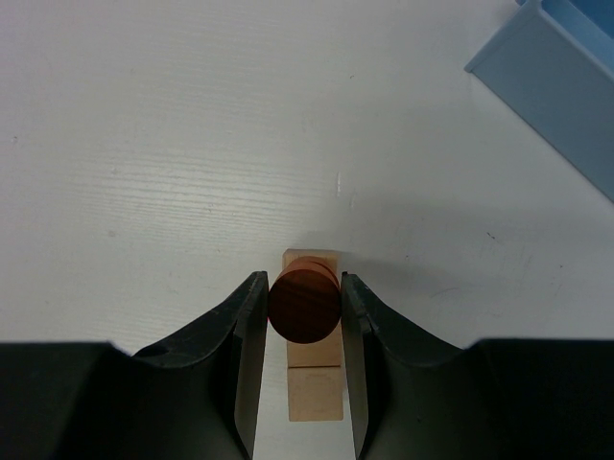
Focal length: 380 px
Of the reddish-brown round block located at (x=304, y=299) and the tan wooden block located at (x=315, y=393), which is a longer way from the camera?
tan wooden block

Could you estimate how far the point at (x=396, y=94) is from the camera, in inches? Number only.
9.0

Compare the point at (x=242, y=337) with the point at (x=181, y=287): which one is closer to the camera?
point at (x=242, y=337)

Where along the depth axis is the point at (x=38, y=177), counting from the camera, in inches? Number only.
9.2

Depth-wise, the point at (x=176, y=359) or the point at (x=357, y=323): which comes first?
point at (x=176, y=359)

Looking at this photo, what's the depth of the point at (x=144, y=239), in inches? Number only.
9.2

